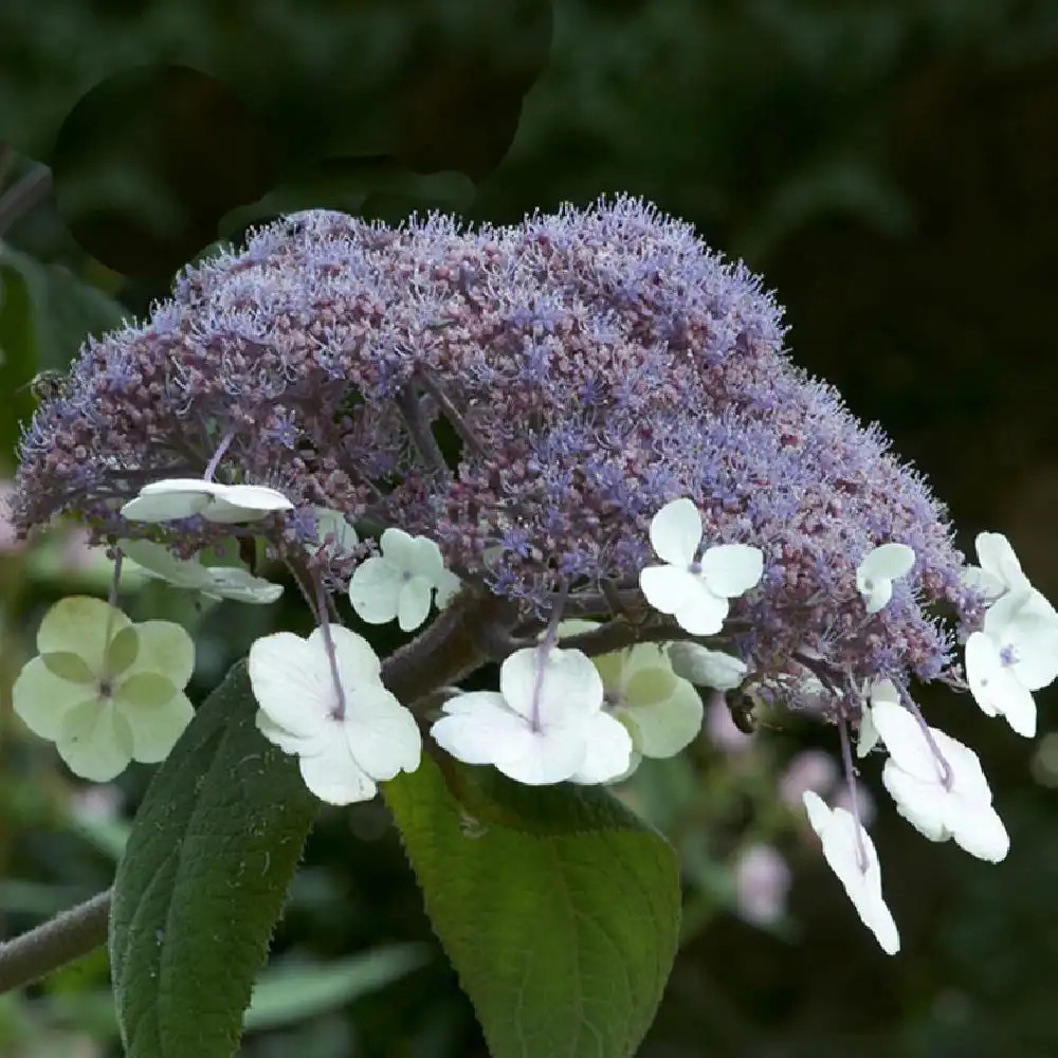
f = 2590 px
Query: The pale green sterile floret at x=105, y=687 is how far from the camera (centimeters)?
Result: 46.7 centimeters.
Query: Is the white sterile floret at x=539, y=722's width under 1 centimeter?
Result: No.
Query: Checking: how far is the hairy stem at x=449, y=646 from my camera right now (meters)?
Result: 0.439 meters.
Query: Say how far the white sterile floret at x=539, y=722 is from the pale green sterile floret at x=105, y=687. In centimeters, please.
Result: 10.6 centimeters.
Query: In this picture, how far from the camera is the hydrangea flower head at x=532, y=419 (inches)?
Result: 16.2 inches.
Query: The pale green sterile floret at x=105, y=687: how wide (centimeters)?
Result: 2.9 centimeters.
